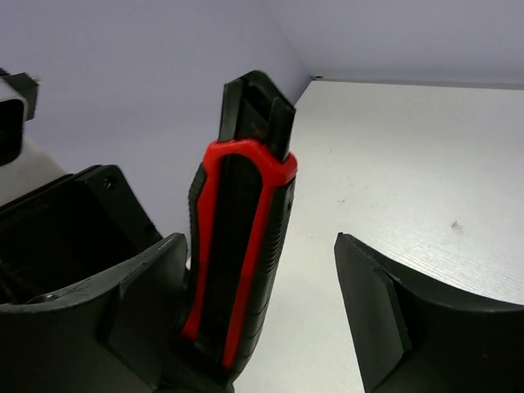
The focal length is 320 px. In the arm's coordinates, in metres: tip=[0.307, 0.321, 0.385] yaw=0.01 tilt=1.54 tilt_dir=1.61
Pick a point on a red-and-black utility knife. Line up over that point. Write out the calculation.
Red-and-black utility knife: at (241, 192)
Going straight down, the gripper lands at: (259, 240)
Gap right in the picture ≈ 0.021 m, after correcting for the viewing angle (in raw pixels, the point is left of the landing spot)
Gap up in the picture ≈ -0.007 m, after correcting for the viewing angle (in raw pixels, the point is above the landing spot)
Picture right, in the arm's axes = (cos(yaw), sin(yaw)) = (cos(0.01), sin(0.01)) = (1.000, 0.010)
Picture up, in the arm's axes = (-sin(yaw), cos(yaw)) = (-0.010, 1.000)
Move = gap right × picture right + gap up × picture up = 0.021 × (1.000, 0.010) + (-0.007) × (-0.010, 1.000) = (0.021, -0.007) m
New position = tip + move = (0.307, 0.321) + (0.021, -0.007) = (0.328, 0.314) m
Distance to move = √(0.021² + (-0.007)²) = 0.022 m
Lined up before the move (within 0.02 m)? 0.022 ≥ 0.02, so no
